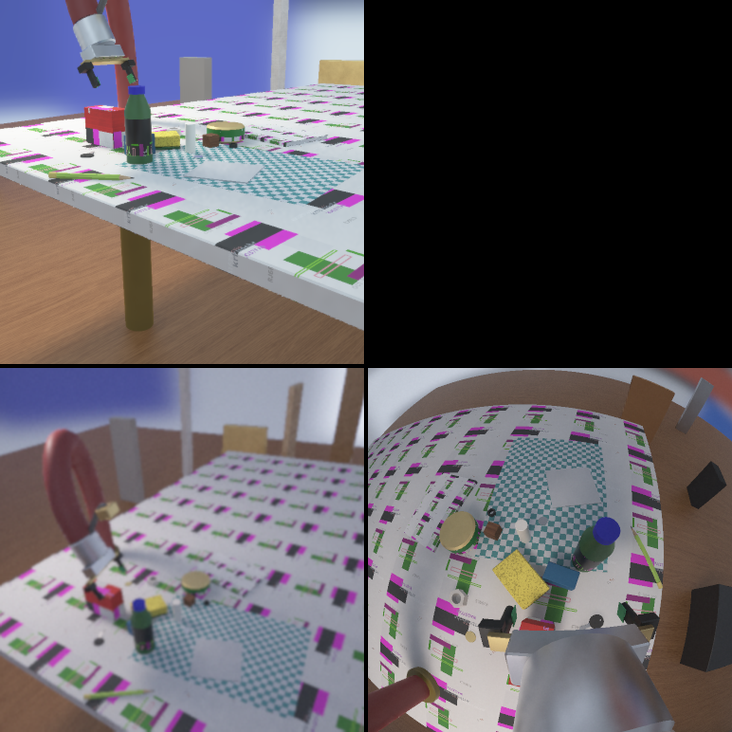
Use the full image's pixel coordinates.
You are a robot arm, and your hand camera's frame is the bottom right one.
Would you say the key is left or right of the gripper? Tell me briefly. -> Should be right.
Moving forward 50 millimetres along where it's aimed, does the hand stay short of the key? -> yep
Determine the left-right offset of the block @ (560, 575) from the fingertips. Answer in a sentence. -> That's 1 millimetre left.
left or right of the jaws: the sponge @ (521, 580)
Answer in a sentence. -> I'd say left.
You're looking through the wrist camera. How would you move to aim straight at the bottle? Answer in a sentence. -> Jog 37 millimetres right and 58 millimetres up.
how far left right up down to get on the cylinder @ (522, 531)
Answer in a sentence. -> That's 62 millimetres left and 69 millimetres up.
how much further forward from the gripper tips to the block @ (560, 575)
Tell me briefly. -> Around 107 millimetres to go.
